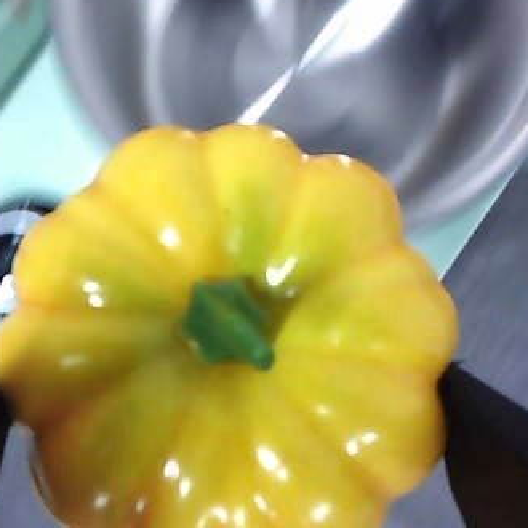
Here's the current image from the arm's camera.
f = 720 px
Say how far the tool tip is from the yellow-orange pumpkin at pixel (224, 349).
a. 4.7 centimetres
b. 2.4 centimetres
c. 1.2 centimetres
b
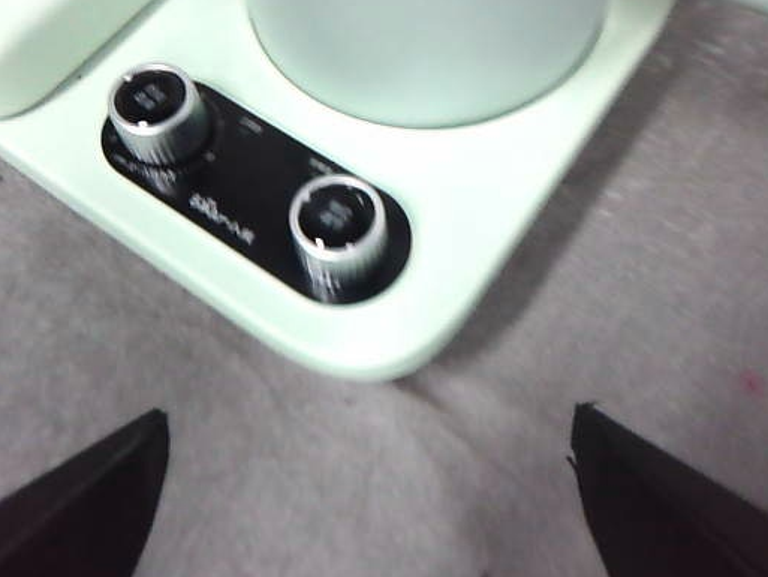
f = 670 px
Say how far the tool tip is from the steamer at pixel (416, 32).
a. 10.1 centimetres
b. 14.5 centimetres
b
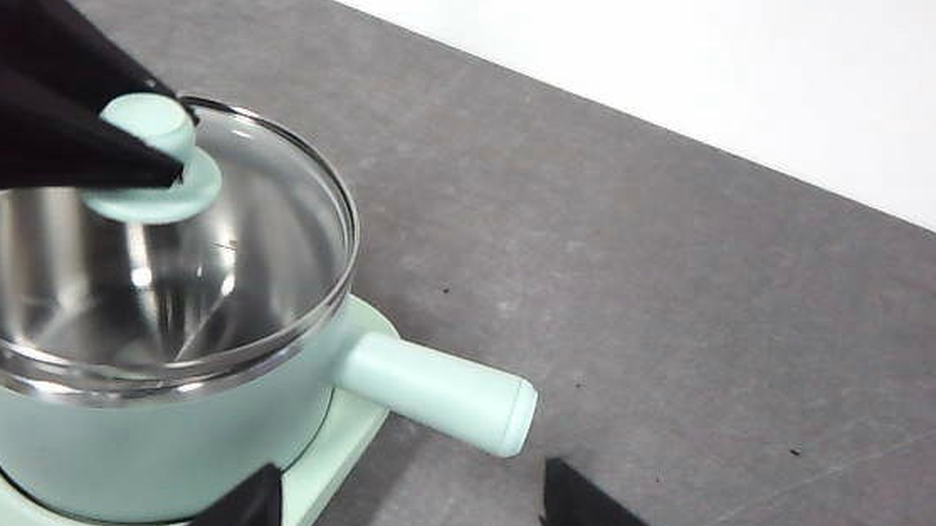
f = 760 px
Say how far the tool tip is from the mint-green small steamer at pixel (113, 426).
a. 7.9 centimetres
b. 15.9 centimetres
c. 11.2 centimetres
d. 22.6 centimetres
b
